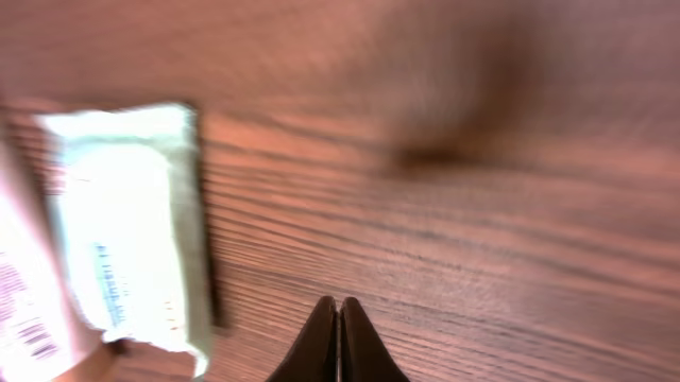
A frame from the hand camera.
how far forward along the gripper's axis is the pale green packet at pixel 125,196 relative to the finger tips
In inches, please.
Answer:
about 2.2 in
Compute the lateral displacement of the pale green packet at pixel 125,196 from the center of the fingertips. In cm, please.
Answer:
left 8.8 cm
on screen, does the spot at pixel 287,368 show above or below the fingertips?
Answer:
below
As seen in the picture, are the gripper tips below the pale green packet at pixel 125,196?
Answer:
yes
